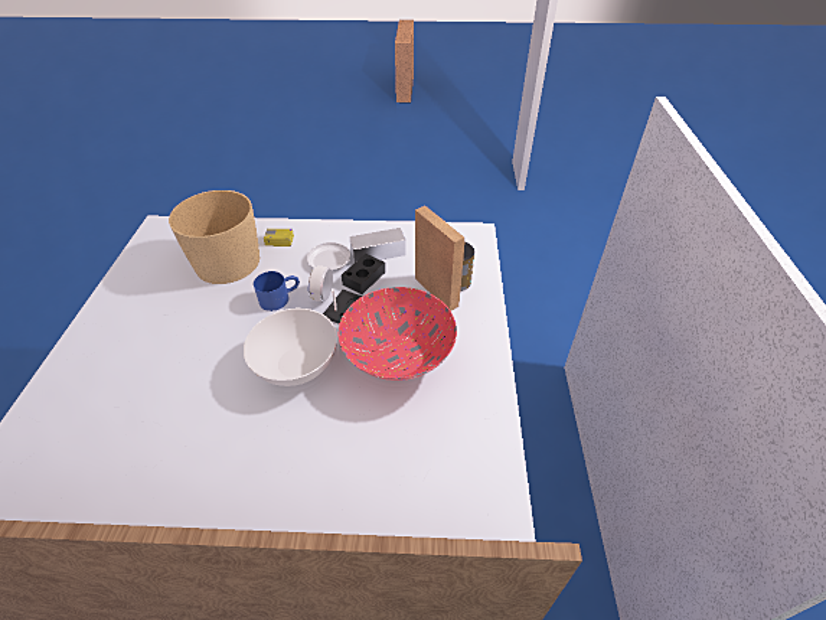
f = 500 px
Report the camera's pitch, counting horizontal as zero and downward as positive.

Roughly 47 degrees.

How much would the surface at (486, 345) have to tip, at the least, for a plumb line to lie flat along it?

Roughly 90 degrees.

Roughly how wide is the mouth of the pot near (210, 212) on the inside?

Roughly 7.3 inches.

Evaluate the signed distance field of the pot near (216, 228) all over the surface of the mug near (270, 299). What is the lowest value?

Roughly 3.1 inches.

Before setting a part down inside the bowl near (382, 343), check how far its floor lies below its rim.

Roughly 3.4 inches.

